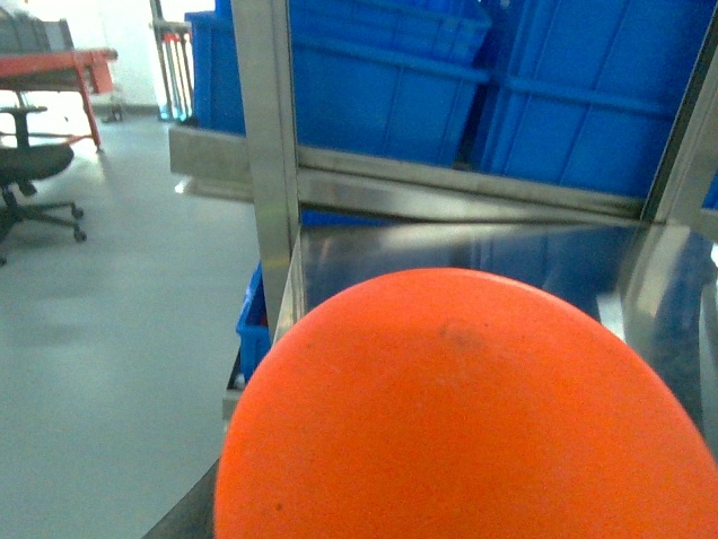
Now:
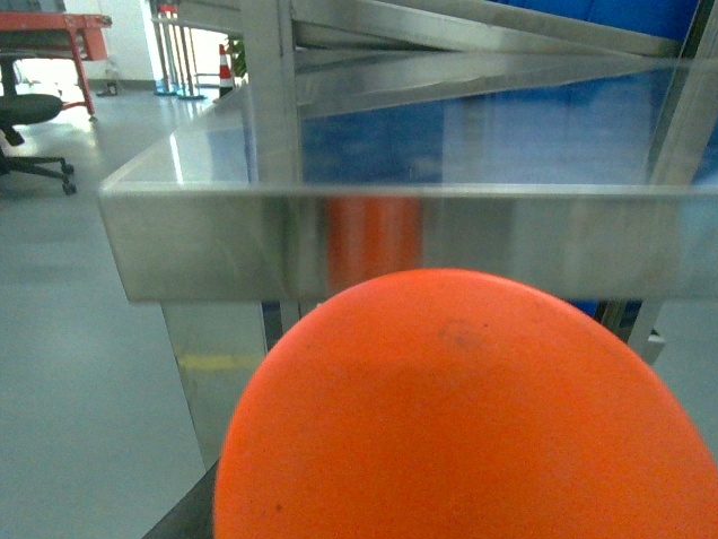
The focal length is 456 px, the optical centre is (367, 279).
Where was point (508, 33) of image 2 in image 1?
[489, 201]
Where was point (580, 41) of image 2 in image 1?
[554, 202]
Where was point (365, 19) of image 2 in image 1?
[361, 197]
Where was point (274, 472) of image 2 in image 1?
on the gripper
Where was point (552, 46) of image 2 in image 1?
[528, 212]
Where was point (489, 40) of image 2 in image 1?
[471, 208]
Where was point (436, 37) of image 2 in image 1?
[424, 208]
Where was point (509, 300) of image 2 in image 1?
on the gripper
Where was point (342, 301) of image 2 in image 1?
on the gripper
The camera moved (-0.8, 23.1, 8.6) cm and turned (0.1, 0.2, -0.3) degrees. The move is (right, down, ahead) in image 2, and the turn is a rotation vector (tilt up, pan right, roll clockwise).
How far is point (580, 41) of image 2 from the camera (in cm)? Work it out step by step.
Same point in image 1: (554, 202)
Lens distortion: small
With the camera's turn undone = (554, 202) rotated by (-0.1, -0.2, 0.3) degrees = (552, 204)
Parallax in y = 204 - 41 = 163 px
Pixels from centre = 204 - 279 = -75 px
Depth = (focal length * move down - pixels from centre * move ahead) / parallax = (456 * 23.1 - (-75) * 8.6) / 163 = (10533.6 - (-645)) / 163 = 11178.6 / 163 = 68.6 cm
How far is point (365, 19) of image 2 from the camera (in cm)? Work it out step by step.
Same point in image 1: (361, 197)
Lens distortion: small
With the camera's turn undone = (361, 197) rotated by (-0.1, -0.2, 0.3) degrees = (360, 198)
Parallax in y = 198 - 19 = 179 px
Pixels from centre = 198 - 279 = -81 px
Depth = (focal length * move down - pixels from centre * move ahead) / parallax = (456 * 23.1 - (-81) * 8.6) / 179 = (10533.6 - (-696.6)) / 179 = 11230.2 / 179 = 62.7 cm
